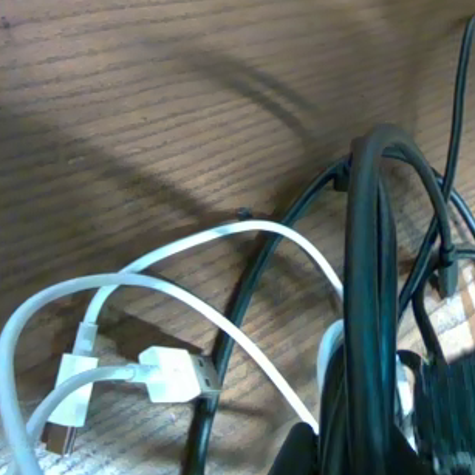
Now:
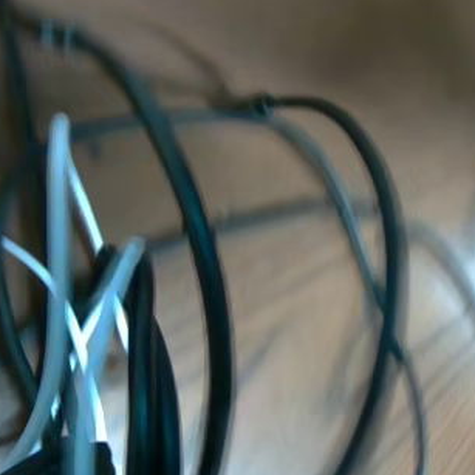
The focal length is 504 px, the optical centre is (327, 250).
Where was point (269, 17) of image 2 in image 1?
[396, 78]
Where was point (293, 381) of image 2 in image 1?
hidden
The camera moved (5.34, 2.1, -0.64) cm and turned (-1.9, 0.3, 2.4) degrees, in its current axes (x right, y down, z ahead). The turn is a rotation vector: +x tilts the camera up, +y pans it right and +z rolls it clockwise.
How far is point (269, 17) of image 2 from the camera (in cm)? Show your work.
Match in image 1: (396, 78)
Lens distortion: small
Without the rotation = (396, 78) rotated by (1.9, -0.3, -2.4) degrees = (386, 57)
Shift in x = 386 - 269 = 117 px
Pixels from centre = 386 - 327 = 59 px
Depth = (focal length * move right - pixels from centre * move ahead) / shift = (504 * 5.34 - 59 * (-0.64)) / 117 = (2691.36 - (-37.76)) / 117 = 2729.12 / 117 = 23.3 cm
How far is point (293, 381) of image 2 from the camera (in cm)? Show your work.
Match in image 1: hidden, so can't triangulate
Depth by eye: about 22.9 cm
